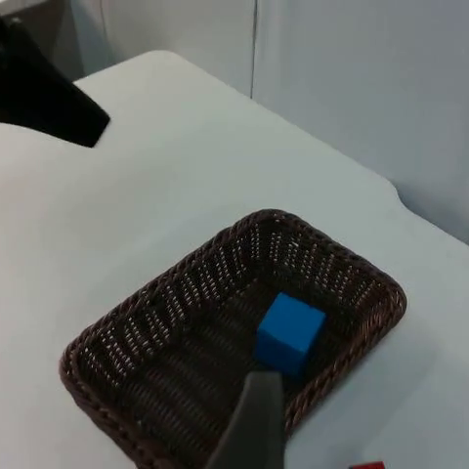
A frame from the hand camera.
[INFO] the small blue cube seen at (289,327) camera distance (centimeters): 55.5
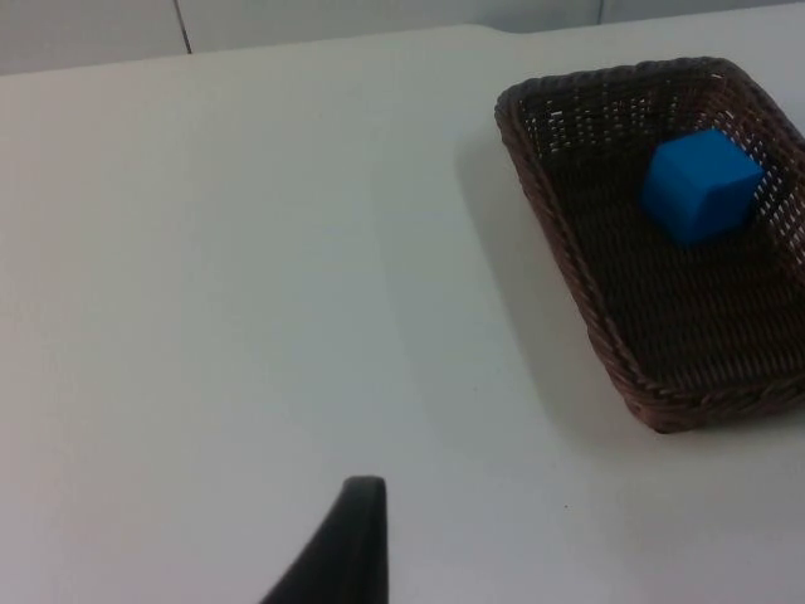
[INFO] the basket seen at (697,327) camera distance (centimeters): 49.1
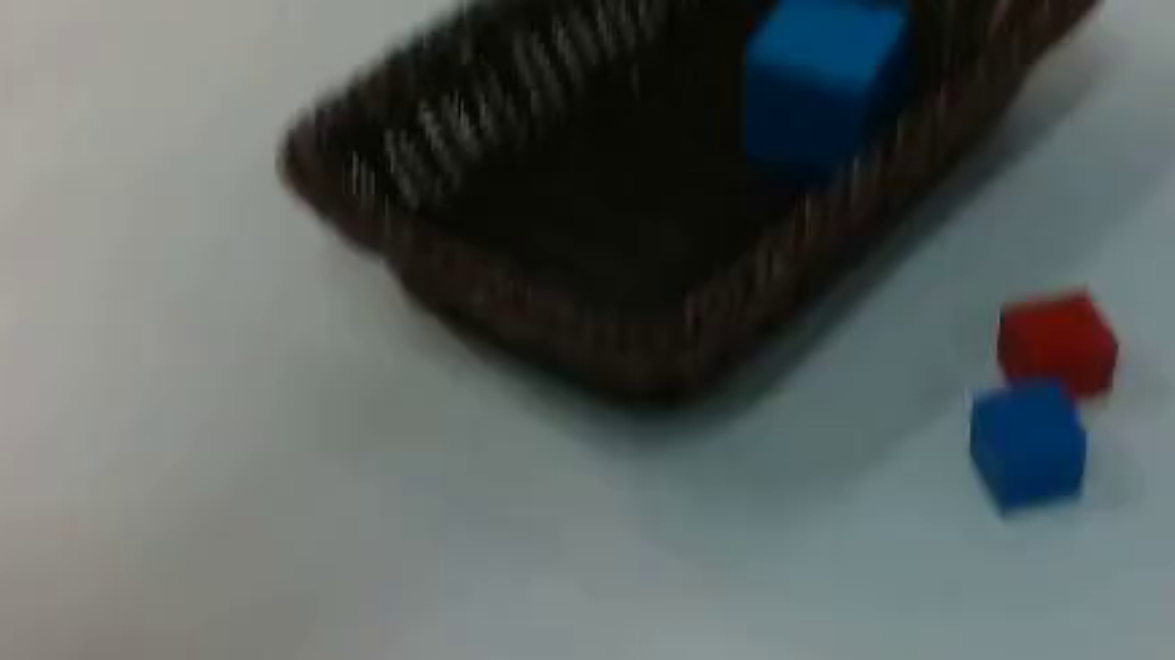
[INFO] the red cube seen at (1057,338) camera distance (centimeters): 54.7
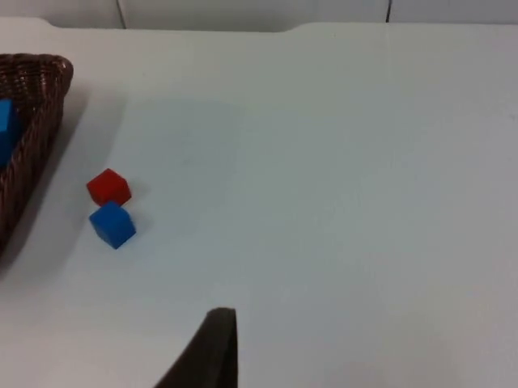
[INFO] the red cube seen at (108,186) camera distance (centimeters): 50.8
